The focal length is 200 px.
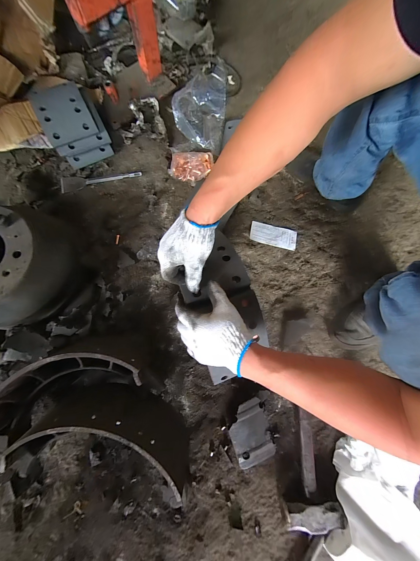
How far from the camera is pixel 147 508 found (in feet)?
1.441

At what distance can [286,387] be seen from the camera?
287 mm

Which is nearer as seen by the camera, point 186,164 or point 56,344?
point 56,344

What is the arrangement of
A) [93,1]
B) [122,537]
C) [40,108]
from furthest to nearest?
[40,108] > [93,1] > [122,537]

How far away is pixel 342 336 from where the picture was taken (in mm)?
517

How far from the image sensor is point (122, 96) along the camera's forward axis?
662 millimetres

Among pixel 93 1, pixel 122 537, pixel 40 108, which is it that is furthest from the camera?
pixel 40 108

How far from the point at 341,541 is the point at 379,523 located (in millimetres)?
108

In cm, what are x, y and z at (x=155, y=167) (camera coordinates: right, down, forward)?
(-17.4, -35.8, 64.1)

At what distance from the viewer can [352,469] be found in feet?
1.517

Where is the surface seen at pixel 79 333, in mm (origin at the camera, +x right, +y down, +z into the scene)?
(-323, 132, 500)

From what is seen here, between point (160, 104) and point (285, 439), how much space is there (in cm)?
104.8

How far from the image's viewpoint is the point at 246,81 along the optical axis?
0.755 metres

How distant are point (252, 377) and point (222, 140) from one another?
0.694 meters

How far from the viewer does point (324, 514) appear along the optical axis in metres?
0.418

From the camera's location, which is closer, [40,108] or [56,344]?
[56,344]

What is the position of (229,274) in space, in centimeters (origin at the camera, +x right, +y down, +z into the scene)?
(3.7, -1.1, 39.2)

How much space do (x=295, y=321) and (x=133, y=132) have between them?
750 millimetres

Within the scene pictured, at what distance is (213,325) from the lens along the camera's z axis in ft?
1.041

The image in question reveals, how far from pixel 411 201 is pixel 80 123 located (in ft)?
3.433

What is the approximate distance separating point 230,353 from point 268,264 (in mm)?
345

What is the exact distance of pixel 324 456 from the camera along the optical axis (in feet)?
1.576

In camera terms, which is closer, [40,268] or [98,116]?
[40,268]
